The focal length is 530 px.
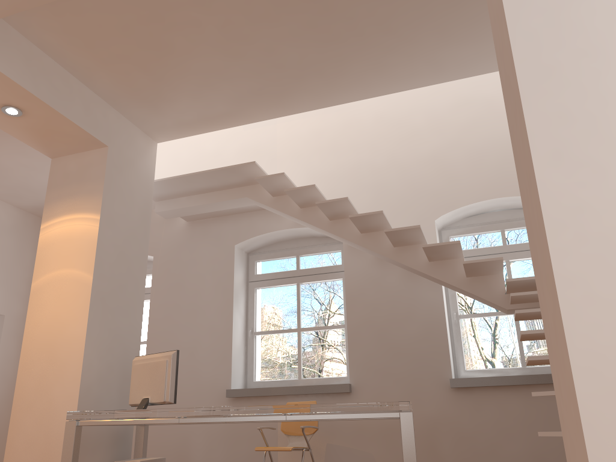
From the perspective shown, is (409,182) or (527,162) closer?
(527,162)

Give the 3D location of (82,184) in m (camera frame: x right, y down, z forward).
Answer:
(-1.99, -0.41, 4.69)

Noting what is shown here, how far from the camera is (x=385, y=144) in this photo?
600 centimetres

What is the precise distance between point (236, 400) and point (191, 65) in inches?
133

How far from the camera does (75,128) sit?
4.43 meters

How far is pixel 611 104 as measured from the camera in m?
1.36

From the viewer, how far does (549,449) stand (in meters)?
4.55

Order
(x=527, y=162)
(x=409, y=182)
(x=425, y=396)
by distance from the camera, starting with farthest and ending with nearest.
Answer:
(x=409, y=182)
(x=425, y=396)
(x=527, y=162)

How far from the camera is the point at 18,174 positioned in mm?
6084

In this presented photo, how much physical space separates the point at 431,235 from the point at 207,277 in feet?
8.49

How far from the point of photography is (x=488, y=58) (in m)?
4.33

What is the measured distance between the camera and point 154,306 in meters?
6.32

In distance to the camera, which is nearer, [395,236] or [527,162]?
[527,162]

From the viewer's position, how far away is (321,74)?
448cm

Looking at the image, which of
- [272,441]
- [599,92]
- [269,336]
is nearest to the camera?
[599,92]

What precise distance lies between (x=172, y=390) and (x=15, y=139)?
3.25 meters

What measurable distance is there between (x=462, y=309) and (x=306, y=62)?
169 inches

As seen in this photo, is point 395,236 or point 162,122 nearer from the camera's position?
point 395,236

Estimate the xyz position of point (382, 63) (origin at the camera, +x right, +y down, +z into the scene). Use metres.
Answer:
(0.61, -1.37, 4.36)

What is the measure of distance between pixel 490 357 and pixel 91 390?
16.1 feet

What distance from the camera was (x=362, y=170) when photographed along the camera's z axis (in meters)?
5.99

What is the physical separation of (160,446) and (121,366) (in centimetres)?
170

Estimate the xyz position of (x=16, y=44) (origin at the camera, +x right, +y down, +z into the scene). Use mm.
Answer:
(-2122, -1356, 3884)
